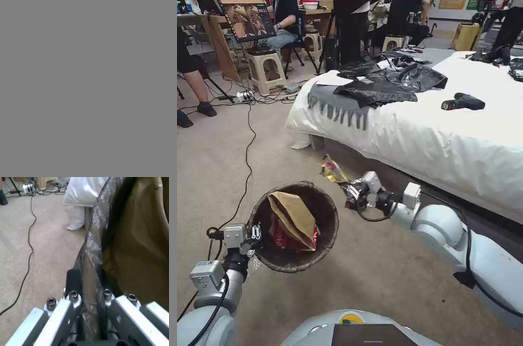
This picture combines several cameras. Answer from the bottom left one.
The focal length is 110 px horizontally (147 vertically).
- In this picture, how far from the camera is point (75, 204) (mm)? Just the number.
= 921
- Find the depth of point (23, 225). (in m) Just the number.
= 1.126
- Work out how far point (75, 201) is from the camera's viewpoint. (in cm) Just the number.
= 90.2
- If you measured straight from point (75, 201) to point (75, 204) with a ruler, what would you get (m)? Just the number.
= 0.021
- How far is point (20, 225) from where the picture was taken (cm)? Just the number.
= 111.8
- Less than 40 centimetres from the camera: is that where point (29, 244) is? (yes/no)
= no
